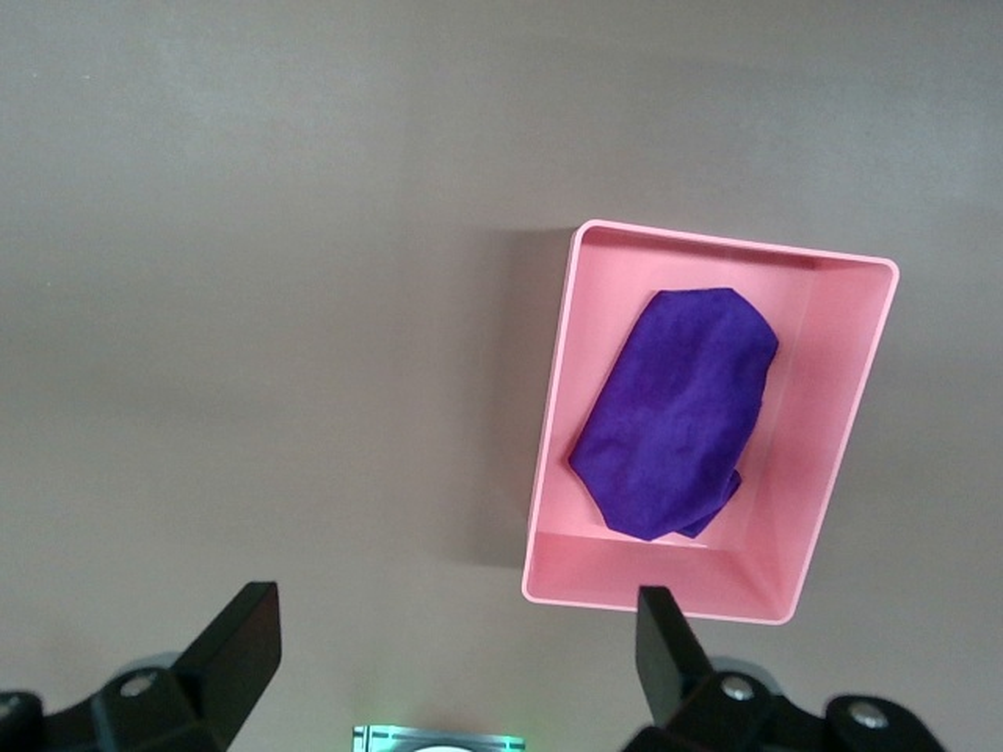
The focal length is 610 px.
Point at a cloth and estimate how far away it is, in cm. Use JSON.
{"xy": [679, 411], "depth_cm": 56.5}
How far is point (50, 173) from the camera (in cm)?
51.0
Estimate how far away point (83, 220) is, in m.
0.52
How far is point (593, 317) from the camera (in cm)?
55.3
